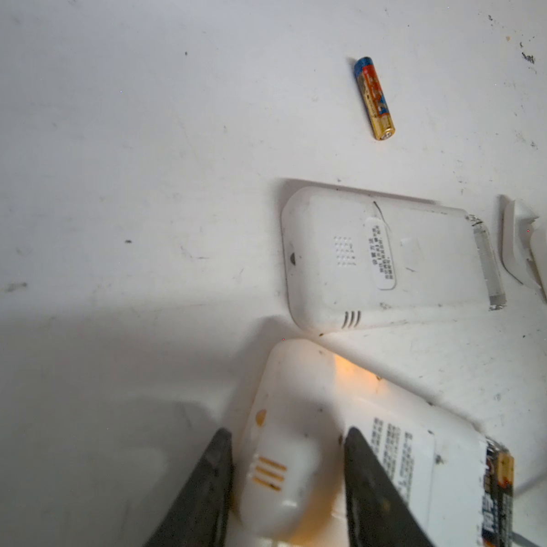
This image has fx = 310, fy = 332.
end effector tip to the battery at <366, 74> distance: 16.9 cm.
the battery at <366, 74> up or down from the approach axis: Up.
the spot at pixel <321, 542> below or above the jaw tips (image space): Below.
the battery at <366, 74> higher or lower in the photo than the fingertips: Higher.
